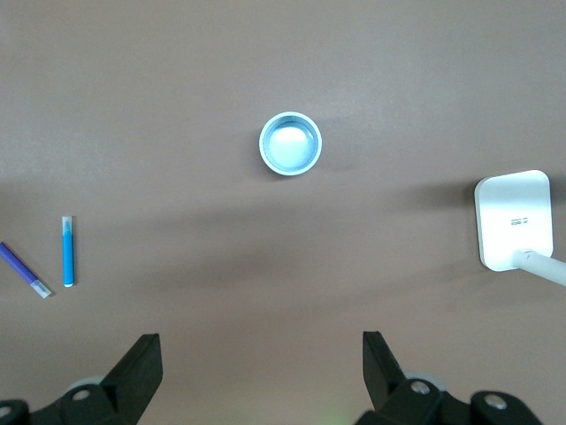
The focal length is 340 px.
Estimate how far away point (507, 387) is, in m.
0.649
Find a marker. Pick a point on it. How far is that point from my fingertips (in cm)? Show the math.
Where the fingertips would meet: pixel (262, 338), depth ≈ 16.4 cm
Marker: pixel (67, 219), depth ≈ 61.1 cm
Ahead = object depth - fingertip depth = 61.1 - 16.4 = 44.7 cm
Right of the fingertips ≈ -38.0 cm
Down from the fingertips ≈ -5.0 cm
Total distance = √(ahead² + right² + down²) = √(44.7² + (-38.0)² + (-5.0)²) = 58.9 cm
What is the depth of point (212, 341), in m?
0.648
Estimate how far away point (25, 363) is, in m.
0.665
